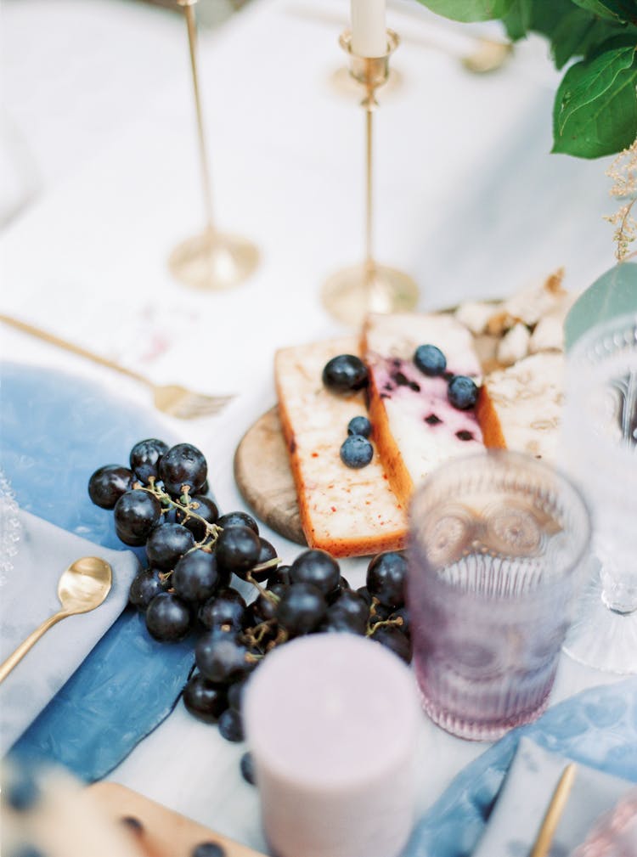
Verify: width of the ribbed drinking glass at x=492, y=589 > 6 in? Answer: Nope.
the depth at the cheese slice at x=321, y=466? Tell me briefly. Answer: Around 28.8 in.
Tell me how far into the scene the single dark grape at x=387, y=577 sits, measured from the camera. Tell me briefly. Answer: 25.3 in, roughly.
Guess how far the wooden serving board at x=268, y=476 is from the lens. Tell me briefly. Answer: I'd say 29.3 in.
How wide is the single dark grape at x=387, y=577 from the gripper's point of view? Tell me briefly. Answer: Around 0.9 in, I'd say.
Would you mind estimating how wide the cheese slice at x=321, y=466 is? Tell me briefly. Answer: I'd put it at 1.7 in.
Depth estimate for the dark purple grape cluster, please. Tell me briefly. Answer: About 24.9 in from the camera.
